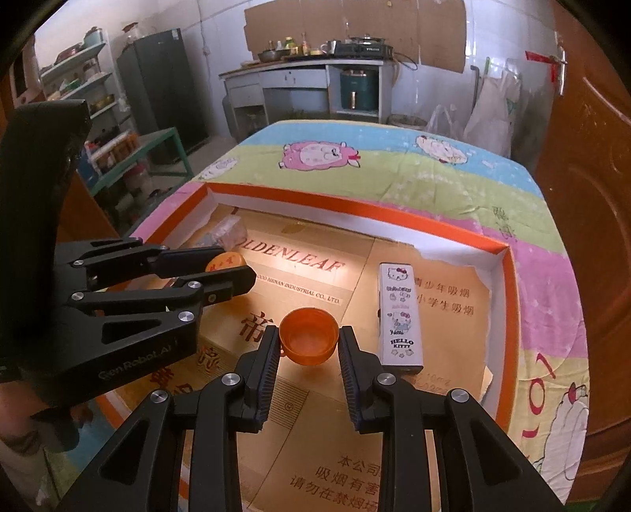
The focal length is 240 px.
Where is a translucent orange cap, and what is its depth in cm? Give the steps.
Position in the image: (308, 341)
Opposite edges: (309, 307), (309, 366)
Size in pixels = 366 − 307 = 59 px
Real size ≈ 2.9 cm
Distance from the camera = focal length × real size ÷ size in pixels = 240 × 2.9 ÷ 59 = 11.8 cm
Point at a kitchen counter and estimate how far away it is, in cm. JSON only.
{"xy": [308, 67], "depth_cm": 111.3}
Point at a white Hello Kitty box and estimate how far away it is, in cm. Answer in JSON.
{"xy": [399, 315], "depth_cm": 13.7}
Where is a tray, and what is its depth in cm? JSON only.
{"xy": [355, 207], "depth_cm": 18.7}
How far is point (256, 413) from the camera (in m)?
0.063
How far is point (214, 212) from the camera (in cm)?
25.2
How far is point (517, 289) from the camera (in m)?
0.117
